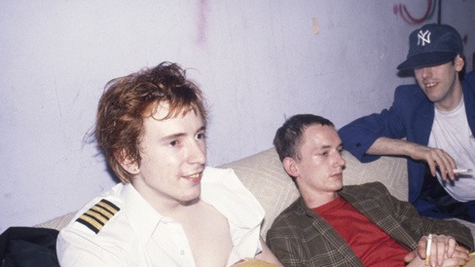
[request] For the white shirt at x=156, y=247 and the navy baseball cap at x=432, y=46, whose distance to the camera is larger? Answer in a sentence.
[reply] The navy baseball cap is further away.
